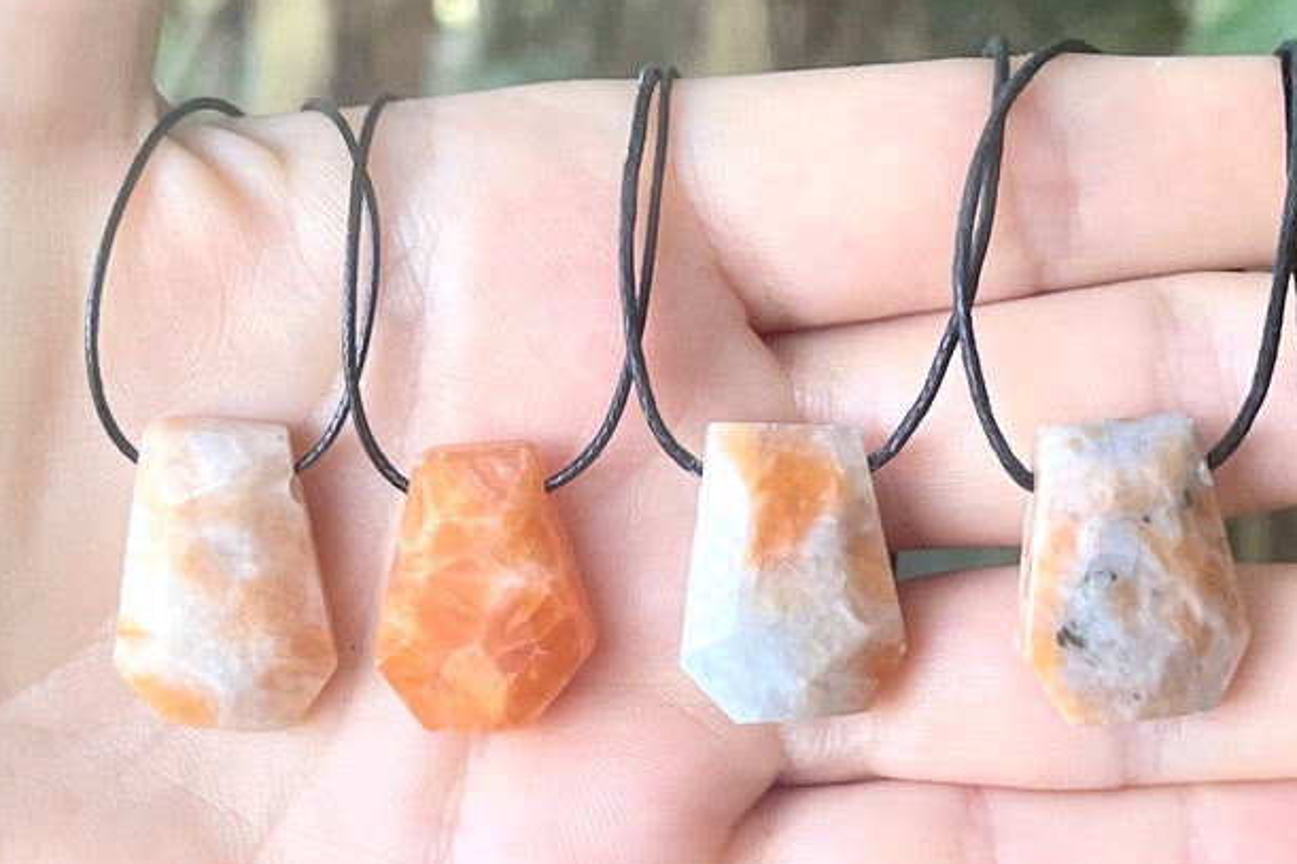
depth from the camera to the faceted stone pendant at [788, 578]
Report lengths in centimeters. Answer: 24.6 cm
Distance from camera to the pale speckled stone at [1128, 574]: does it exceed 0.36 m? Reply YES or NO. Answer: NO
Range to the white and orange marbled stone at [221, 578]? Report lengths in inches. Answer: 9.8 in
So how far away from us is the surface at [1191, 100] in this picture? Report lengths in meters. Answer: 0.255 m
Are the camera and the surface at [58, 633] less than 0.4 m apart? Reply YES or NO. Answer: YES
